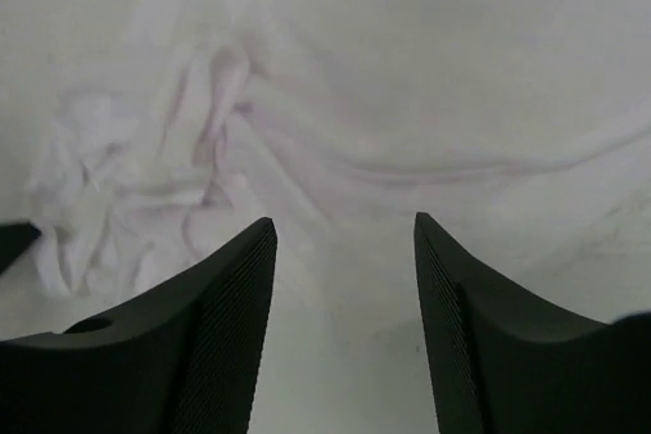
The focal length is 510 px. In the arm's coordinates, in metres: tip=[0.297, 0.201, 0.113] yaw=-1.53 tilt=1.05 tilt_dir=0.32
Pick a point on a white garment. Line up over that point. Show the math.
White garment: pixel (479, 37)
Going straight down, the gripper lands at: (438, 221)
Gap right in the image ≈ 0.024 m
Gap up in the image ≈ 0.081 m
Image right, in the arm's axes = (cos(yaw), sin(yaw)) = (cos(-1.53), sin(-1.53)) = (0.041, -0.999)
Image up, in the arm's axes = (-sin(yaw), cos(yaw)) = (0.999, 0.041)
Move = gap right × image right + gap up × image up = 0.024 × (0.041, -0.999) + 0.081 × (0.999, 0.041) = (0.082, -0.021) m
New position = tip + move = (0.297, 0.201) + (0.082, -0.021) = (0.379, 0.180) m
Length of the move = √(0.082² + (-0.021)²) = 0.085 m
Lined up to begin with (within 0.02 m)? 0.085 ≥ 0.02, so no
